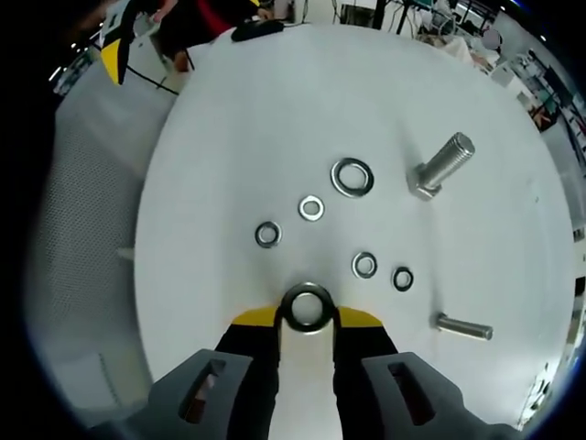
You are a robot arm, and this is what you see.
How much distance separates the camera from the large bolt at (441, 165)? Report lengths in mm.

102

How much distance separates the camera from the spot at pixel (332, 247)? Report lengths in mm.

131

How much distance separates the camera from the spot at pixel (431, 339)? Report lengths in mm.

108

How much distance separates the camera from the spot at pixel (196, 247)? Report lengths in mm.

134

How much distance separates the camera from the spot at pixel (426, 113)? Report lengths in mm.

169

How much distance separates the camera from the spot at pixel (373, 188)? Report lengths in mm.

142

